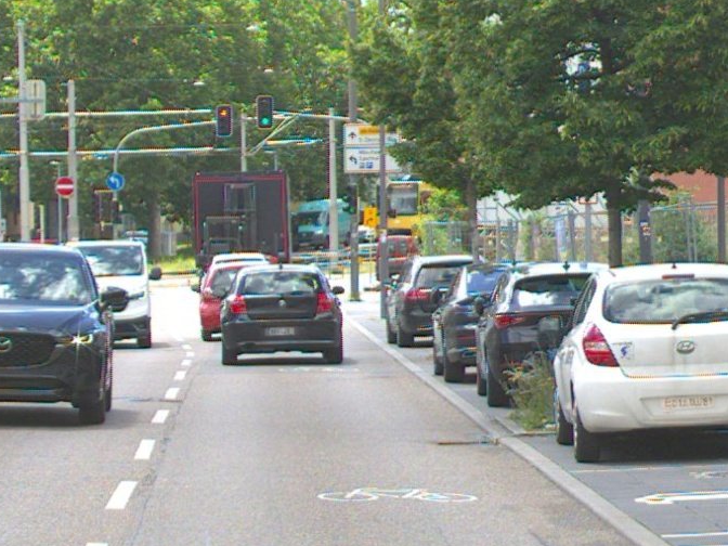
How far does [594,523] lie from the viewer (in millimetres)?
22467

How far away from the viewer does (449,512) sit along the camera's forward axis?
2336 centimetres

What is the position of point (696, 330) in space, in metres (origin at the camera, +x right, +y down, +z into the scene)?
(2.52, 0.44, 28.07)

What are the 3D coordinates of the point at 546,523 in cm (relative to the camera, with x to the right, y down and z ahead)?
(110, 151, 2247)

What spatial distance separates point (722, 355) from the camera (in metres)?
28.0

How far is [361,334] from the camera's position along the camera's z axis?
170 ft

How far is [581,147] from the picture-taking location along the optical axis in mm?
32996

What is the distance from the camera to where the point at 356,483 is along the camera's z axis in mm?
26444

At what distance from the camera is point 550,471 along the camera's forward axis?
27.7 m

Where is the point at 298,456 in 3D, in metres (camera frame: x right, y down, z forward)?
(-0.51, 1.43, 29.28)

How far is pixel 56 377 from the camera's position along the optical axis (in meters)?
34.3

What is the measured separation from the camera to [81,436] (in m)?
32.0
